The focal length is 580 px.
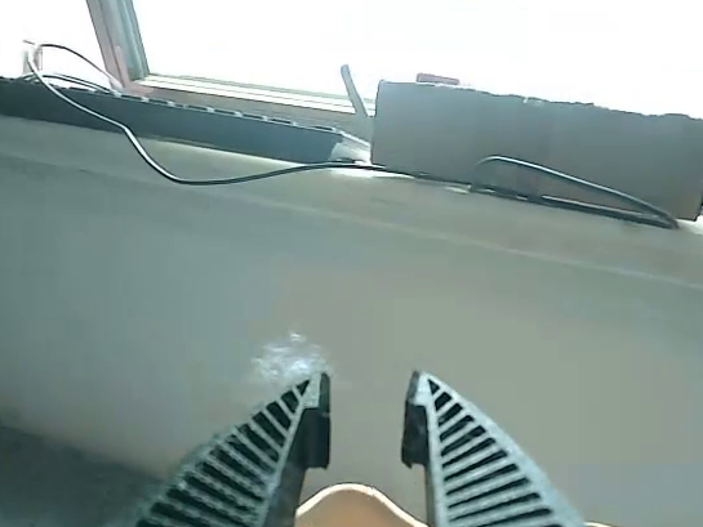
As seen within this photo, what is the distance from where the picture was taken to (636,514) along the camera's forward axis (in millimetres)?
350

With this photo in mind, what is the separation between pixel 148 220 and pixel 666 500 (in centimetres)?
39.0

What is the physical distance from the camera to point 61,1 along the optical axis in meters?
0.74

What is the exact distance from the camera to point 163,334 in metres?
0.45

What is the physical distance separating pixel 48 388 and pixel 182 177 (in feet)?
0.83

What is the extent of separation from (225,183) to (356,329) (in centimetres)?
12.8

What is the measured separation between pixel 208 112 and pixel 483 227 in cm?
19.1

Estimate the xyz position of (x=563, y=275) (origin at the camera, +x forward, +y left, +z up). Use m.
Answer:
(0.335, -0.123, -0.007)

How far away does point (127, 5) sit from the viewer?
79.7 centimetres

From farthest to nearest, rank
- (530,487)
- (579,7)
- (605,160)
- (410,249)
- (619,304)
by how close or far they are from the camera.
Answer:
1. (579,7)
2. (410,249)
3. (619,304)
4. (605,160)
5. (530,487)

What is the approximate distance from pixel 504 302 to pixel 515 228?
55mm

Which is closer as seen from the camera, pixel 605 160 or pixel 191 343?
pixel 605 160

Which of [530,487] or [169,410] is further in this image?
[169,410]

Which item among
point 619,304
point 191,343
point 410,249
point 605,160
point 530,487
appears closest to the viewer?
point 530,487

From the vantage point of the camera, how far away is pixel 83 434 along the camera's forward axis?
495mm

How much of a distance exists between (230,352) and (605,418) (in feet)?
0.85

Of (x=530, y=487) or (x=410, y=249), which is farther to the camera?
(x=410, y=249)

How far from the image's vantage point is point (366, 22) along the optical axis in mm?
716

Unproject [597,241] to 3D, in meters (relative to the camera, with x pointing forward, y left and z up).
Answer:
(0.305, -0.130, 0.012)

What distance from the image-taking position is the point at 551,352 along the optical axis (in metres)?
0.35

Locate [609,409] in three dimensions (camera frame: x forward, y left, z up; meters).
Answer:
(0.344, -0.155, -0.088)

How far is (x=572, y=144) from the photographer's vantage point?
0.30 m

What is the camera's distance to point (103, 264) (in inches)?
17.88
